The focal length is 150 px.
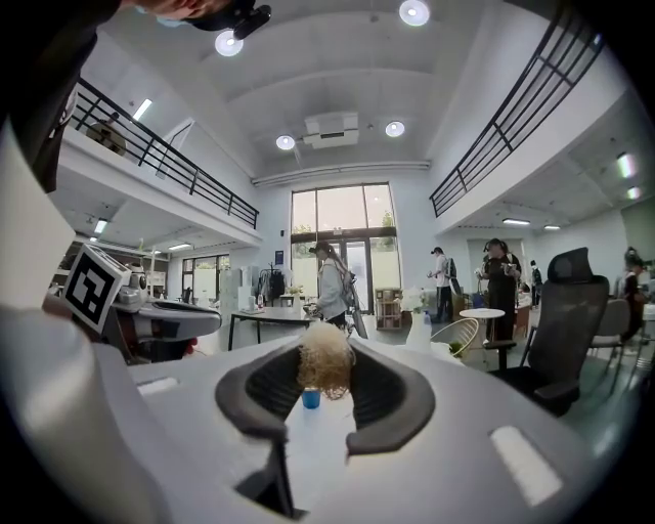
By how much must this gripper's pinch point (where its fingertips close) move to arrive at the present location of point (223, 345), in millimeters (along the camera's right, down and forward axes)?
(-2090, 1616, 2399)

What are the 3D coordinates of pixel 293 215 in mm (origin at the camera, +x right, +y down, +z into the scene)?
(-1207, -1564, 5026)

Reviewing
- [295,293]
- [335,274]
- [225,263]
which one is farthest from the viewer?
[225,263]

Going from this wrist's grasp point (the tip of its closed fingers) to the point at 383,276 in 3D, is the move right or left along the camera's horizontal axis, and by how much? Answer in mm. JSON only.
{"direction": "right", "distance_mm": 1624}

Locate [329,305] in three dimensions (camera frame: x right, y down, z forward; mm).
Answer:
(1, 462, 1591)

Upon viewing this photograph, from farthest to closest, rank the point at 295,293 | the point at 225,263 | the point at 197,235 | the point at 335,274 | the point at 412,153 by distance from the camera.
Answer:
1. the point at 225,263
2. the point at 412,153
3. the point at 197,235
4. the point at 295,293
5. the point at 335,274

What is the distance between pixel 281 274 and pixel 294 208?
7.609ft

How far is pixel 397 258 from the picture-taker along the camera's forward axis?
14.613 feet

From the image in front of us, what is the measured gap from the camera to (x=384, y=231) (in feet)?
14.959

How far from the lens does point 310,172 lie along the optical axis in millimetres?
4540

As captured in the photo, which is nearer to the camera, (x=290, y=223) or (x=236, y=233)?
(x=236, y=233)

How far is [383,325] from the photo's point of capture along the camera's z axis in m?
3.035

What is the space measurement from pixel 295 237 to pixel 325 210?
53.25 inches

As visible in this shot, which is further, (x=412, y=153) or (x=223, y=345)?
(x=412, y=153)

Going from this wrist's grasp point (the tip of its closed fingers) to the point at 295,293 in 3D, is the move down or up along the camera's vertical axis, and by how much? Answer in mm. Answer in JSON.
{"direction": "down", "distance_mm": 330}

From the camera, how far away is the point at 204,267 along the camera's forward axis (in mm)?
5166

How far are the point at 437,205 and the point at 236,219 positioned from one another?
597.4cm

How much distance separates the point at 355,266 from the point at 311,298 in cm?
160.8

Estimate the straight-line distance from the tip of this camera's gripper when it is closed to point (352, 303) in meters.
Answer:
1.593

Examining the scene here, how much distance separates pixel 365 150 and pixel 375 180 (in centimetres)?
104.1

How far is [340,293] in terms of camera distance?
5.267ft

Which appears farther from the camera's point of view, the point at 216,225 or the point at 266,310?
the point at 216,225

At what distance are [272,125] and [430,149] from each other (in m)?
4.695

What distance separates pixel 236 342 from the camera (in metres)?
2.549

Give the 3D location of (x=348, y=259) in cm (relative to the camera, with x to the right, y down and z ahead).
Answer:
(59.1, -6.8, 465.0)

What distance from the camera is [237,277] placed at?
4429 mm

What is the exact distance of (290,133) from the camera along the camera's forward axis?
3799 millimetres
